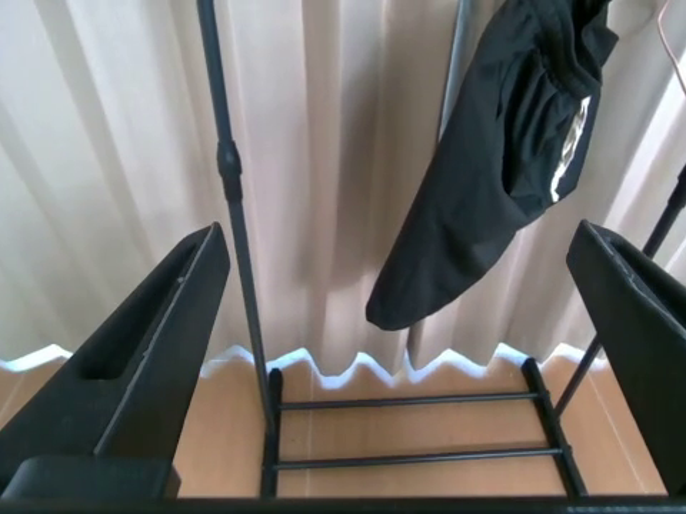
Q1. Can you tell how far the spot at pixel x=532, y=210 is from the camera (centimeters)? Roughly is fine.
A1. 67cm

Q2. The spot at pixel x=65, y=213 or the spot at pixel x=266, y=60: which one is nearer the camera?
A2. The spot at pixel x=266, y=60

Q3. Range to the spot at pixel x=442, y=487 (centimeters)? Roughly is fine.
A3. 114cm

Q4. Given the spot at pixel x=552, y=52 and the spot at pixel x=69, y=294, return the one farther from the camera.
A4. The spot at pixel x=69, y=294

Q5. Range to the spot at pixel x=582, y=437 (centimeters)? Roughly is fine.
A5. 123cm

